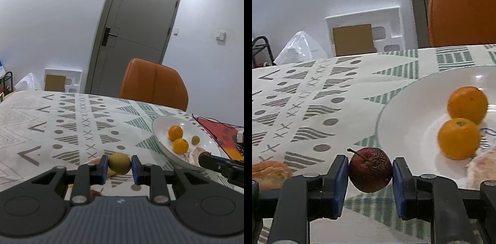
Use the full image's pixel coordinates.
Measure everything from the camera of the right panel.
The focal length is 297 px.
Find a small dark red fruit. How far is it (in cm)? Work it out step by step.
Position in the image: (370, 169)
Endpoints: (369, 147), (371, 193)
Size in the image = √((371 - 369)² + (193 - 147)²) = 46 px
Actual size ≈ 2.1 cm
Distance from the camera = focal length · actual size / size in the image = 297 · 2.1 / 46 = 13.6 cm
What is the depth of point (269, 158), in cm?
30.7
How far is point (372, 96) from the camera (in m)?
0.389
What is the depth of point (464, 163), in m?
0.250
